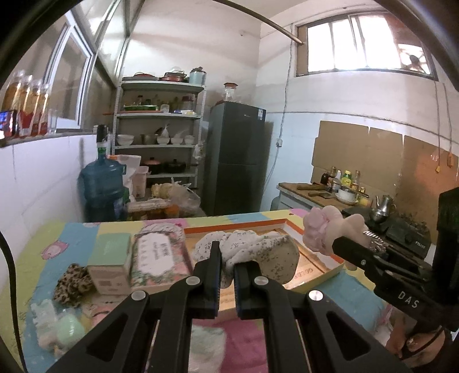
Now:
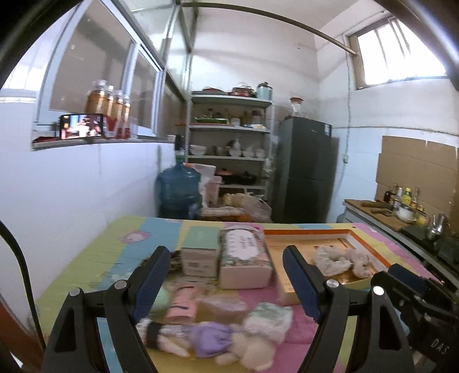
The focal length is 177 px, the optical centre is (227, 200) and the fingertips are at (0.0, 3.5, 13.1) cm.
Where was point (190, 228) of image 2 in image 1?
[98, 238]
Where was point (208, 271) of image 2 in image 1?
[123, 289]
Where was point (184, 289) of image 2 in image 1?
[98, 316]
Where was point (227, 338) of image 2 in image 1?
out of view
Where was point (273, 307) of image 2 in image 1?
[199, 333]
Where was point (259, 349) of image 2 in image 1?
out of view
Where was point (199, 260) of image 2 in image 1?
[110, 278]
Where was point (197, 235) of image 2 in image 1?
[105, 247]
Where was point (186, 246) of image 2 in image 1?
[92, 264]
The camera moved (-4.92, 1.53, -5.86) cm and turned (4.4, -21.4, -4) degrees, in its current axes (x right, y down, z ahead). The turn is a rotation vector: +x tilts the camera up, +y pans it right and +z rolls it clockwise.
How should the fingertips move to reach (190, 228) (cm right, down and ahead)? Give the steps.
In image 1: (98, 238)
Lens distortion: too large to triangulate
Depth ≈ 36.6 cm
Right of the camera ≈ -8.0 cm
Down from the camera ≈ 6.0 cm
Offset = (right, down, depth) - fingertips = (-8.0, 6.0, 36.6) - (0.0, 3.5, 13.1) = (-8.0, 2.5, 23.5) cm
Between the fingers? no
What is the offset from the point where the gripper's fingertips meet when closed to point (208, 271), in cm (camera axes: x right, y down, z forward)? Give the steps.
In image 1: (123, 289)
Lens distortion: too large to triangulate
Depth ≈ 30.5 cm
Right of the camera ≈ -3.5 cm
Down from the camera ≈ 13.0 cm
Offset = (right, down, depth) - fingertips = (-3.5, 13.0, 30.5) - (0.0, 3.5, 13.1) = (-3.5, 9.5, 17.4) cm
Between the fingers? no
